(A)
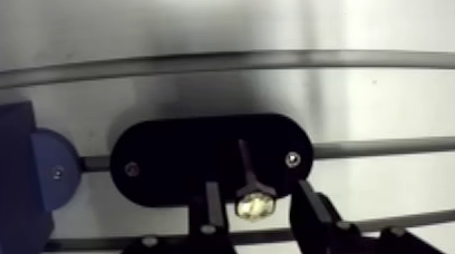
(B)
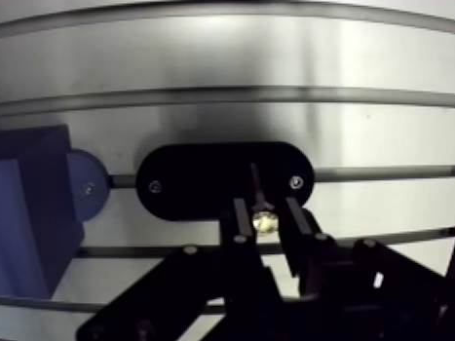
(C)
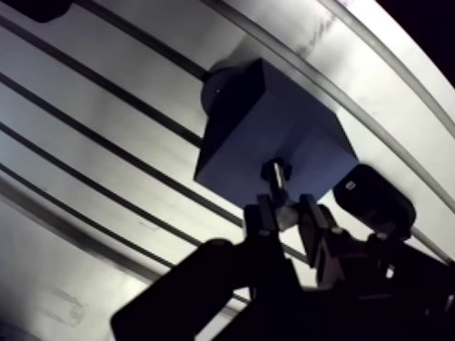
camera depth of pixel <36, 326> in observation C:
47.6 centimeters
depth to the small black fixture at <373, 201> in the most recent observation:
28.7 centimeters
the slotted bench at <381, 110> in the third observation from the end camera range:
22.5 centimeters
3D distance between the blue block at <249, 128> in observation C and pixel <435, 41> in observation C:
16.9 centimeters
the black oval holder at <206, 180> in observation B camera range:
21.1 centimeters
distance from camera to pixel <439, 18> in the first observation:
21.4 centimeters
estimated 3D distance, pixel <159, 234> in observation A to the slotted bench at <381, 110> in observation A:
14.1 centimeters
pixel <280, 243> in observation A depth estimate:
24.2 centimeters
